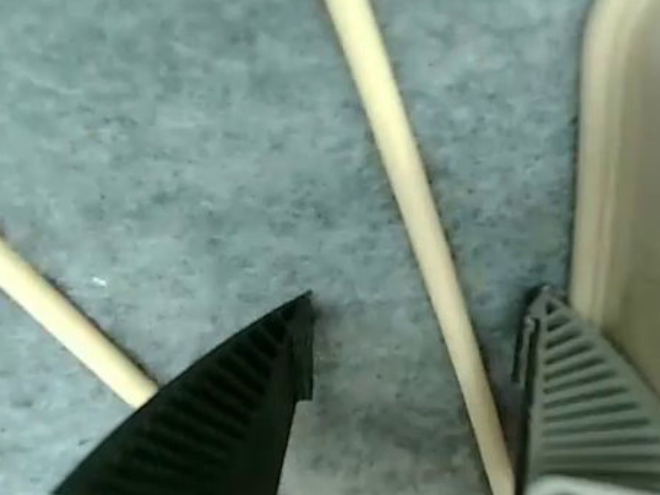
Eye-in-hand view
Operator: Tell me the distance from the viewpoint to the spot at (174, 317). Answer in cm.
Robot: ~11.3 centimeters
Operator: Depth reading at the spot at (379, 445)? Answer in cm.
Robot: ~13.2 centimeters
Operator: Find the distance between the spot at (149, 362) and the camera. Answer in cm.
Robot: ~12.0 centimeters
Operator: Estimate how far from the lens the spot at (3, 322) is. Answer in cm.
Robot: ~11.5 centimeters
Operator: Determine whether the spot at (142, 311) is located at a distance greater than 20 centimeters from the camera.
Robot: no
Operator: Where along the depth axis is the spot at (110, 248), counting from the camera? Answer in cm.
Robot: ~10.5 centimeters
